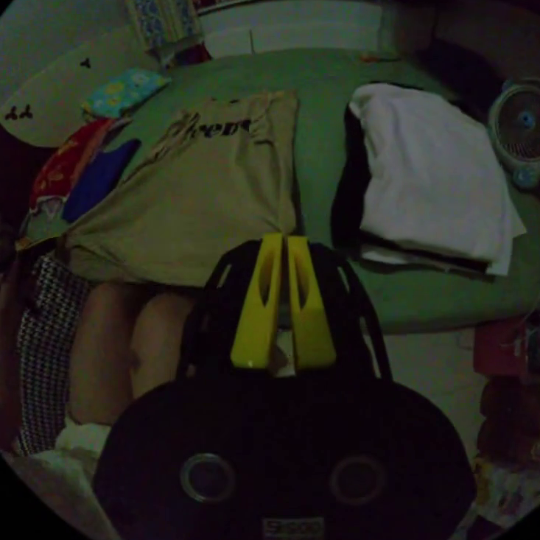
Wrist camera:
sensor-to-spot at (191, 130) distance: 64 centimeters.
sensor-to-spot at (137, 261) distance: 50 centimeters.
sensor-to-spot at (226, 216) distance: 48 centimeters.
sensor-to-spot at (391, 255) distance: 31 centimeters.
